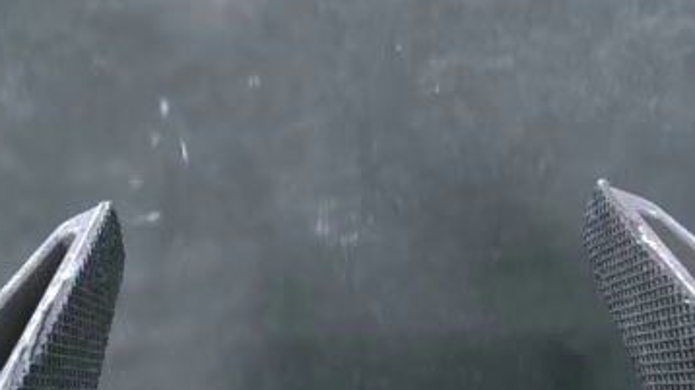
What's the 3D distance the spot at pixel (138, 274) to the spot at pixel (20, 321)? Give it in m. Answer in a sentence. In the real scene, the spot at pixel (138, 274) and the spot at pixel (20, 321) are separated by 0.136 metres, point to point.
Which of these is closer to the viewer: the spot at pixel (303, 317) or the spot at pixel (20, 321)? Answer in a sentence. Looking at the spot at pixel (303, 317) and the spot at pixel (20, 321), what sits nearer the lens is the spot at pixel (20, 321).
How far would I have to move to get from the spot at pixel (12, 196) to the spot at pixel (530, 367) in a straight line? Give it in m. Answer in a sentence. distance from the spot at pixel (12, 196) to the spot at pixel (530, 367) is roughly 0.205 metres
